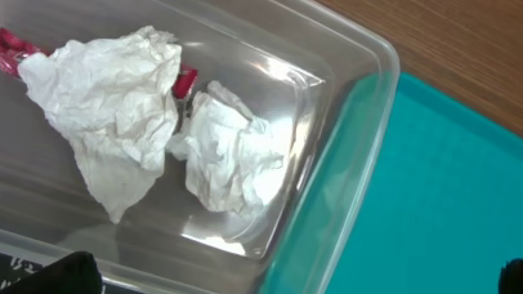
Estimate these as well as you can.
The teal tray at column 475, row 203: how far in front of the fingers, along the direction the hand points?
Looks like 0.257 metres.
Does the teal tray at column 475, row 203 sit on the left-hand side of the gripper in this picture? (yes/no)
No.
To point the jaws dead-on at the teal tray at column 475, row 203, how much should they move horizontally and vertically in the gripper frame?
It's 0.168 metres to the right and 0.170 metres down.
